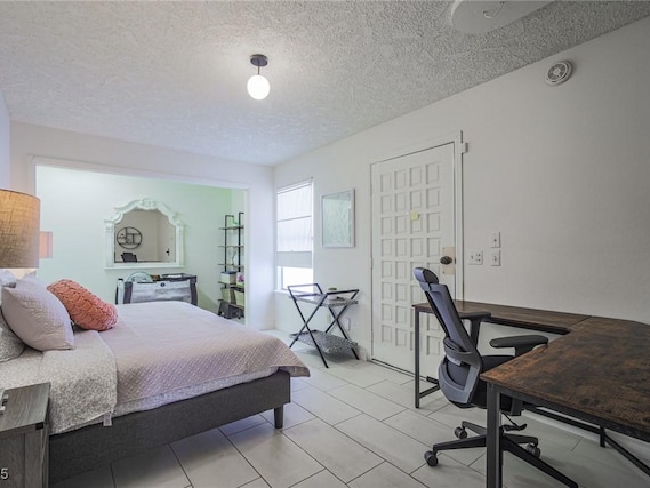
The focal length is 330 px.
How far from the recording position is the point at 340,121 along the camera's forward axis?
133 inches

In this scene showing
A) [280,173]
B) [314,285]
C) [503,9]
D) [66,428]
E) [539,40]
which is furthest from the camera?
[280,173]

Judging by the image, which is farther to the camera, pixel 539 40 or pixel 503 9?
pixel 539 40

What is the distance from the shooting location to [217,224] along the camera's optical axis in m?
6.29

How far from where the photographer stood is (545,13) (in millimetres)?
1884

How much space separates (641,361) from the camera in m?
1.31

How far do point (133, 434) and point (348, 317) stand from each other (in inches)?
101

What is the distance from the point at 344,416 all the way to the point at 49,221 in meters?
5.07

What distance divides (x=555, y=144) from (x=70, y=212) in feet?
19.8

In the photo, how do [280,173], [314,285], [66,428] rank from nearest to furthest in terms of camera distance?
1. [66,428]
2. [314,285]
3. [280,173]

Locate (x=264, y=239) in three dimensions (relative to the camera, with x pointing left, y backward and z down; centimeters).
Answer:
(94, -499, -7)

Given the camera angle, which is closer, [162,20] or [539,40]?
[162,20]

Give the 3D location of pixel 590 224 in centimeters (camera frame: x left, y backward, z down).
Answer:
(-169, -219, -12)

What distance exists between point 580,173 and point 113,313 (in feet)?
11.1

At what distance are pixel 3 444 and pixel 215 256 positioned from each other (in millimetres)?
5345

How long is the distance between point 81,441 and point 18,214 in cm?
113

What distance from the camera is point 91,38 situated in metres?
1.93

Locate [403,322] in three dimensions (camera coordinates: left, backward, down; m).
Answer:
(-0.77, -3.28, 0.78)

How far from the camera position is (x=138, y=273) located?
5.33 meters

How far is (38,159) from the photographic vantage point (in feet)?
10.6

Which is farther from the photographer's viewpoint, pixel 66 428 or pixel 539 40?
pixel 539 40

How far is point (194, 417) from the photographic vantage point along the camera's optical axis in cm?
185

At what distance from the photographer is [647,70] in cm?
198
